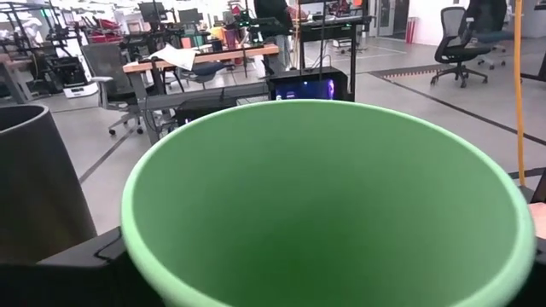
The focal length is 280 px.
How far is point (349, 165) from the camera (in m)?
0.112
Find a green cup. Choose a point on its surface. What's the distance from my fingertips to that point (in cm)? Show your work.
Where the fingertips would meet: pixel (300, 204), depth: about 11.0 cm
Green cup: pixel (308, 203), depth: about 12.1 cm
Ahead = object depth - fingertip depth = 12.1 - 11.0 = 1.1 cm
Right of the fingertips: about 0.5 cm
Down from the fingertips: about 0.2 cm
Distance = sqrt(ahead^2 + right^2 + down^2) = sqrt(1.1^2 + 0.5^2 + 0.2^2) = 1.2 cm
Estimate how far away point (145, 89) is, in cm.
211.2
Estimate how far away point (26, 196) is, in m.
0.104
